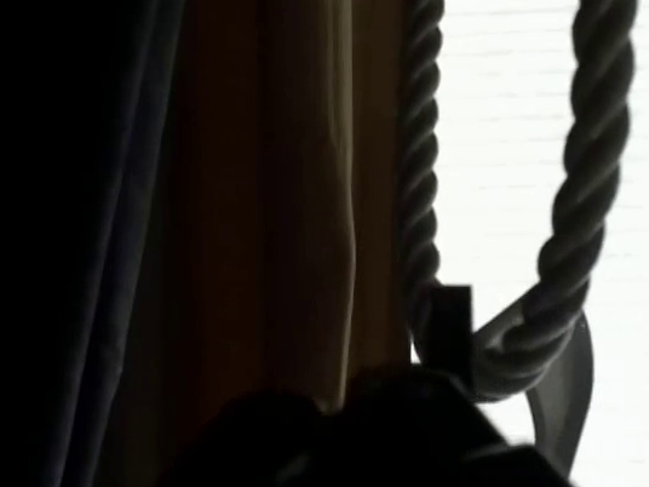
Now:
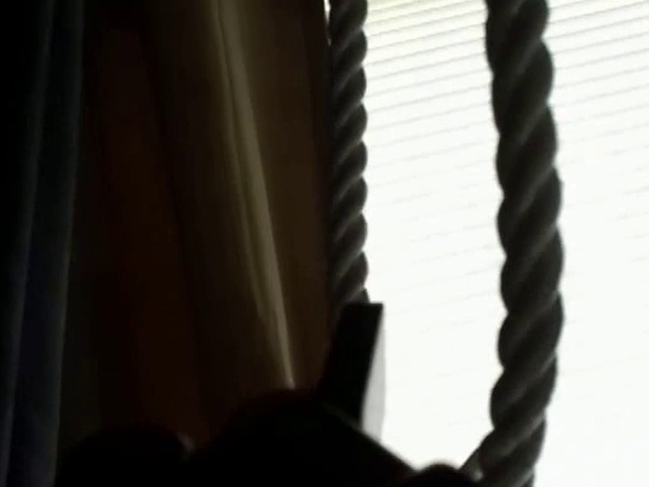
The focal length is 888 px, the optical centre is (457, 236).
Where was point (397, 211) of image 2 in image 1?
[474, 67]
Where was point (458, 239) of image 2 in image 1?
[529, 103]
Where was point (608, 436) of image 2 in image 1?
[640, 323]
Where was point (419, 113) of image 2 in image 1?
out of view
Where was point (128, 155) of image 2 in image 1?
out of view
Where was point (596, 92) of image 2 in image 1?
out of view
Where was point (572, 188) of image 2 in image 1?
out of view
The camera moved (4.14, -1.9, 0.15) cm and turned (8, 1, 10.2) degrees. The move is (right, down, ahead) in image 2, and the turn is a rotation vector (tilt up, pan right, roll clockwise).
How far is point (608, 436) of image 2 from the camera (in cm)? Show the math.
Same point in image 1: (640, 323)
Lens distortion: small
Without the rotation = (640, 323) rotated by (-8, -1, -10.2) degrees = (652, 416)
Parallax in x = 652 − 608 = 44 px
Pixels from centre = 652 − 457 = 195 px
Depth = (focal length × move right − pixels from centre × move ahead) / parallax = (888 × 4.14 − 195 × 0.15) / 44 = (3676.32 − 29.25) / 44 = 3647.07 / 44 = 82.9 cm
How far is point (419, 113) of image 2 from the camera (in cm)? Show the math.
Same point in image 1: out of view, so can't triangulate
Estimated depth ≈ 91.0 cm
